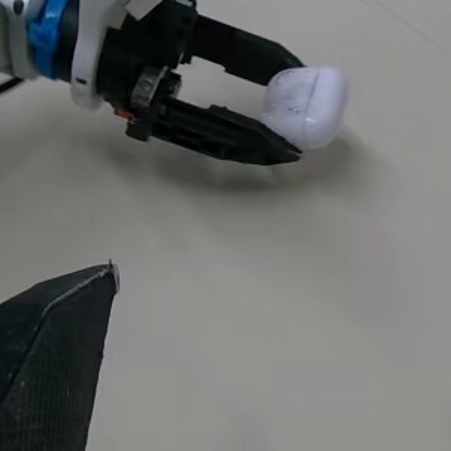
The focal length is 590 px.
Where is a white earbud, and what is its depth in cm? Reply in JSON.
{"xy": [306, 99], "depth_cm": 29.5}
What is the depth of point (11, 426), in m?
0.06
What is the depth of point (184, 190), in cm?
32.1
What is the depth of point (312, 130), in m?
0.29
